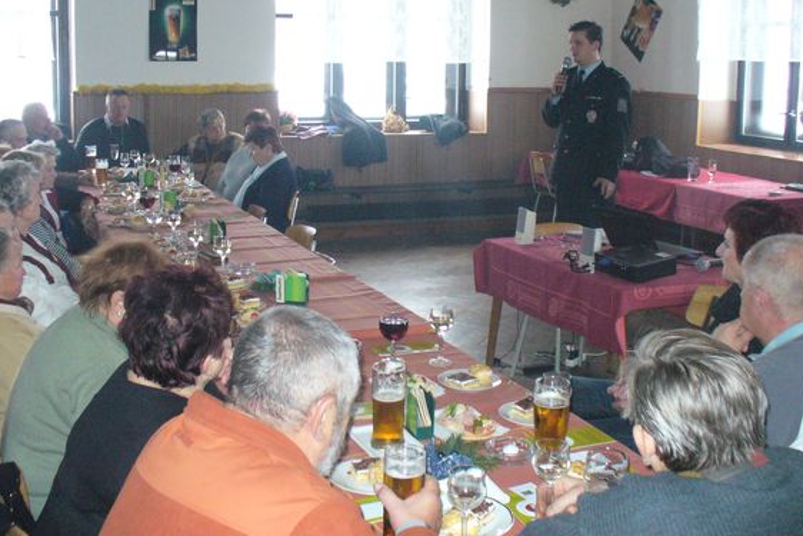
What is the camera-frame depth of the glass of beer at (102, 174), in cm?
627.4
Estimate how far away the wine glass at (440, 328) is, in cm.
293.6
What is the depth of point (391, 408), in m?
2.181
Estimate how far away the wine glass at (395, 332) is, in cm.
274.9
